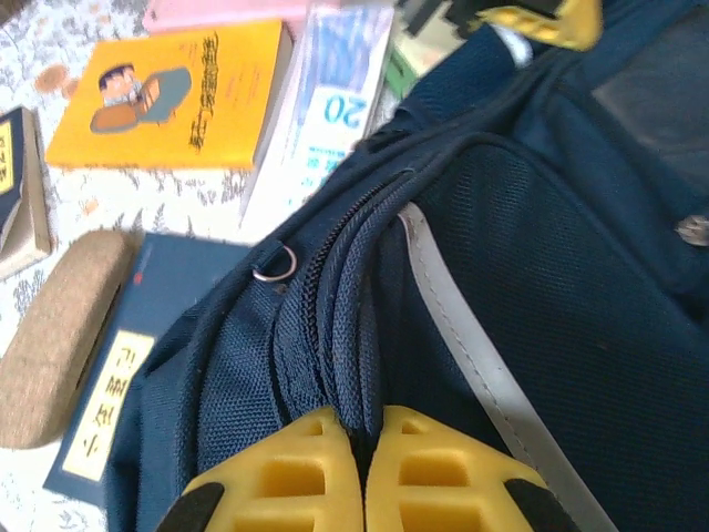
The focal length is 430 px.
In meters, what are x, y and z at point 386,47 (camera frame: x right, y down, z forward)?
(0.023, -0.179, 0.352)

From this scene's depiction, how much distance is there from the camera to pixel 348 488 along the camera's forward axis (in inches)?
2.38

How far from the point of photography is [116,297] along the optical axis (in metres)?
0.32

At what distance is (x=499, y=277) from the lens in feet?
0.43

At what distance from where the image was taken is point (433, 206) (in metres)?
0.13

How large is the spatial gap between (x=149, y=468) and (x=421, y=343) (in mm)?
81

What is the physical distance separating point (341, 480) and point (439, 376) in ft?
0.17

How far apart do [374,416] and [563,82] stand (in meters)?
0.21

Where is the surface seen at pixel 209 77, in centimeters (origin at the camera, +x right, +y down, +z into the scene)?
(-13.3, -16.9, 38.5)

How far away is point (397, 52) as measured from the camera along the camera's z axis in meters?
0.35

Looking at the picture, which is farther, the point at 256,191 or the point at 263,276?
the point at 256,191

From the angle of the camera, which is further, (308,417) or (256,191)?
(256,191)

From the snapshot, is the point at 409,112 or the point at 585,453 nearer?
the point at 585,453

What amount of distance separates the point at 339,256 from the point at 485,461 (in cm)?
5.1

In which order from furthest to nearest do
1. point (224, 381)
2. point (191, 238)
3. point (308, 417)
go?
point (191, 238) > point (224, 381) > point (308, 417)

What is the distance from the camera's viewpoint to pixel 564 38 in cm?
23.2

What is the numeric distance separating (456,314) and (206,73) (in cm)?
37.2

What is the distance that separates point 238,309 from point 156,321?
0.726ft

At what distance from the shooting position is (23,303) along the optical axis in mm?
350

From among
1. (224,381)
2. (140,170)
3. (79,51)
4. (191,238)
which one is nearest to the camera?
(224,381)

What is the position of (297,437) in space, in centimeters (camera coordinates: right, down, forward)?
(-1.0, 3.0, 7.4)

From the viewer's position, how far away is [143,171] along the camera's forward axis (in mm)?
381

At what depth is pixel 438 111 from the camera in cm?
21.1
